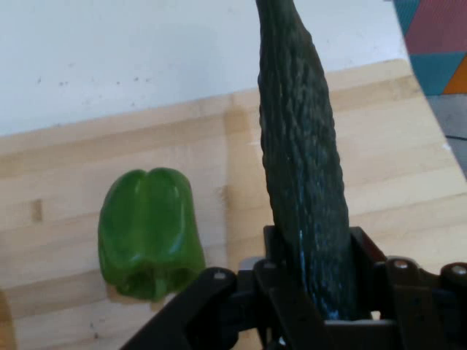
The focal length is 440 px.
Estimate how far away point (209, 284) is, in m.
0.130
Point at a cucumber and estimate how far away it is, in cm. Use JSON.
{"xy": [303, 175], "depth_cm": 15.9}
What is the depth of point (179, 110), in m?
0.395
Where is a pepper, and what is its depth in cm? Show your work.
Location: (149, 233)
Edge pixels: (135, 169), (159, 300)
Apparent span = √((159 - 135)² + (300 - 169)²) = 133 px
Real span ≈ 9.0 cm
Depth = focal length · real span / apparent span = 440 · 9.0 / 133 = 29.8 cm
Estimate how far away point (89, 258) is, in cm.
33.9
